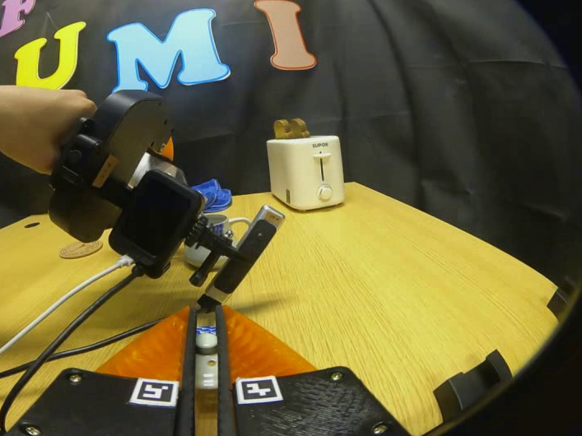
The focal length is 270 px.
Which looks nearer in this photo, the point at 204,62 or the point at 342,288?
the point at 342,288

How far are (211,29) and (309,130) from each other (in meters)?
0.457

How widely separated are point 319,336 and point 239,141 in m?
0.630

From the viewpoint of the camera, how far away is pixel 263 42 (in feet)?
2.029

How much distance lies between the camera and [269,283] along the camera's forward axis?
11.63 inches

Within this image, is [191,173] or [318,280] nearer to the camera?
[318,280]

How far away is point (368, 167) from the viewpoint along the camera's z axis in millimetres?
800

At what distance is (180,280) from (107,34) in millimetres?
829

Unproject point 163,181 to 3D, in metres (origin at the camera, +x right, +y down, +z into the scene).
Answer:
(-0.076, -0.025, 0.144)

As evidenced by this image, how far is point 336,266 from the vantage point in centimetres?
32.4

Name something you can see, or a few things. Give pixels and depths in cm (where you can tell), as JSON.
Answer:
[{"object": "teapot", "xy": [198, 254]}, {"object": "coaster", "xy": [80, 249], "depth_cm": 36.5}, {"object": "white toaster", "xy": [304, 171], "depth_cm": 52.3}, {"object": "wooden table", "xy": [375, 280], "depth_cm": 28.3}]

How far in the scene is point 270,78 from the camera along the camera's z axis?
66.3 centimetres

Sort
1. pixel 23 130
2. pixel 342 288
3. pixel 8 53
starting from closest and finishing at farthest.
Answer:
1. pixel 23 130
2. pixel 342 288
3. pixel 8 53

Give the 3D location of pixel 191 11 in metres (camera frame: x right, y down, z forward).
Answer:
(-0.230, -0.709, 0.518)

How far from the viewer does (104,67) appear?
0.496 m

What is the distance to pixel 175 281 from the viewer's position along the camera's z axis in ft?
0.979

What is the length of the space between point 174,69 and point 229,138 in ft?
0.925

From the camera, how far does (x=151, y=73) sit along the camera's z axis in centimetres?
55.1
